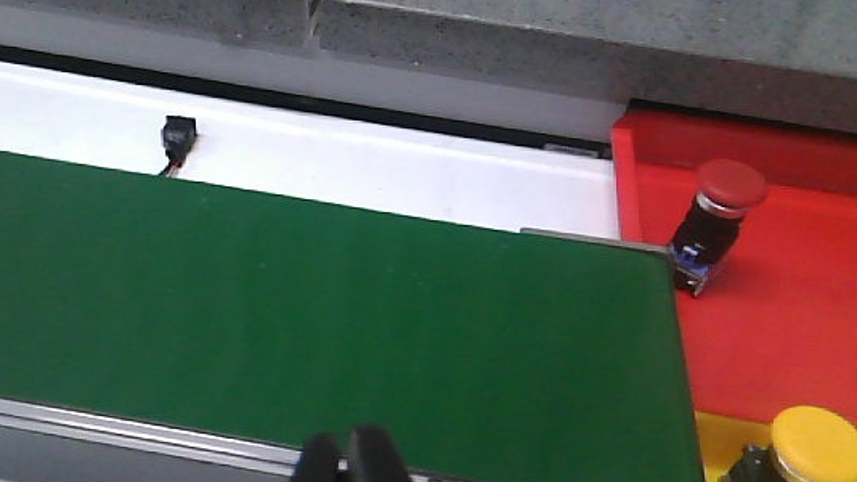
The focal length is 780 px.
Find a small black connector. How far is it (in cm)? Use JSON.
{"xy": [180, 129], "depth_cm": 54.4}
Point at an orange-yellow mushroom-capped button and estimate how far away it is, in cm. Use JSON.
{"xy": [812, 437], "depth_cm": 32.1}
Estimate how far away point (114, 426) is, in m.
0.323
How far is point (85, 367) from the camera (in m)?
0.335
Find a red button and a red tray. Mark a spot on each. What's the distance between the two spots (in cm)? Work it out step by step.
Red button: at (731, 183), depth ≈ 43.2 cm
Red tray: at (769, 336), depth ≈ 46.0 cm
Difference in the image plane ≈ 9.2 cm
Depth difference = 46.0 − 43.2 = 2.8 cm
Distance = √(difference in the image plane² + depth difference²) = √(9.2² + 2.8²) = 9.6 cm
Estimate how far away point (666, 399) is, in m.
0.342
